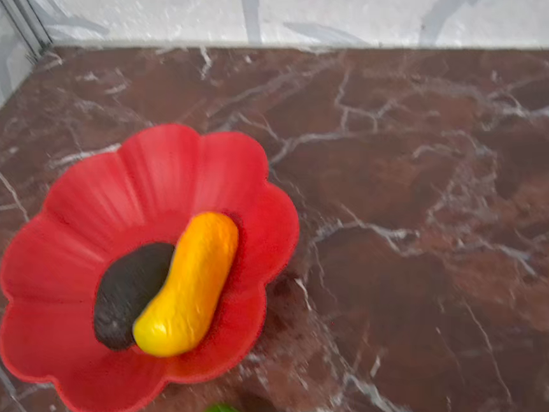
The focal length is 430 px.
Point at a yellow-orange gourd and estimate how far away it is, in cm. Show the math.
Location: (173, 323)
Edge pixels: (155, 355), (229, 217)
Apparent size = sqrt((229 - 155)^2 + (355 - 217)^2) = 157 px
True size ≈ 11.6 cm
Depth = focal length * true size / apparent size = 430 * 11.6 / 157 = 31.8 cm
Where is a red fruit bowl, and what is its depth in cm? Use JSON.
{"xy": [127, 198], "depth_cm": 42.4}
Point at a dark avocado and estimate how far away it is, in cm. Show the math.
Location: (131, 283)
Edge pixels: (102, 276), (149, 300)
Apparent size = sqrt((149 - 102)^2 + (300 - 276)^2) = 53 px
True size ≈ 4.2 cm
Depth = focal length * true size / apparent size = 430 * 4.2 / 53 = 34.1 cm
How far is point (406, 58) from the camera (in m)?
0.438
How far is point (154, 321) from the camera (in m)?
0.307
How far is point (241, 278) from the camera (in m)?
0.343
